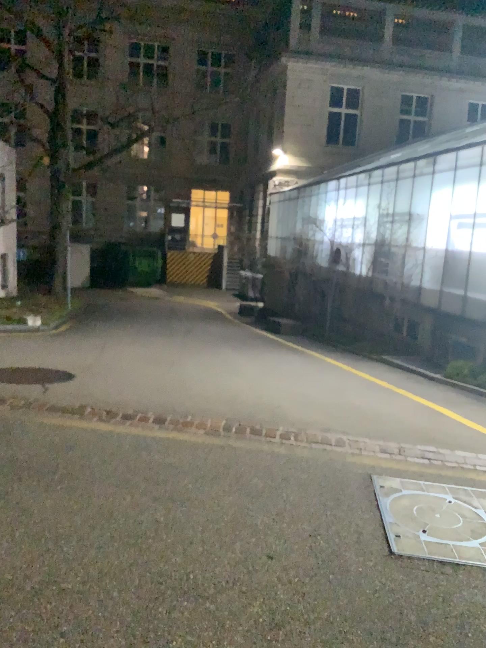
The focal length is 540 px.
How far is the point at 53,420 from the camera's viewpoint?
15.4ft

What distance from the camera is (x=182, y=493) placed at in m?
3.61

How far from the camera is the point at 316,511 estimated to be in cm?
353

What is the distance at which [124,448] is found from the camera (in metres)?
4.28

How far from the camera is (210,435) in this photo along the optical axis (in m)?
4.73

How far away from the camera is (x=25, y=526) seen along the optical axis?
9.95ft

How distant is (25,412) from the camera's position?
483cm

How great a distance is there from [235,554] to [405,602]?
895 millimetres

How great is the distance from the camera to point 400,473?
14.0 feet

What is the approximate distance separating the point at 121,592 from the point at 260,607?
26.1 inches

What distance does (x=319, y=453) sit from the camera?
4547 mm

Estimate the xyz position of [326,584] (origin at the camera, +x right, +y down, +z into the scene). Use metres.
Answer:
(0.43, 1.37, 2.77)

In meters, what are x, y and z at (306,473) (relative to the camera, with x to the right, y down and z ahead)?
(0.49, 1.19, 4.12)

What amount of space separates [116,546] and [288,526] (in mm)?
1035

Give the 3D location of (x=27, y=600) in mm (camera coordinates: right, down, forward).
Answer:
(-974, 1287, 2469)
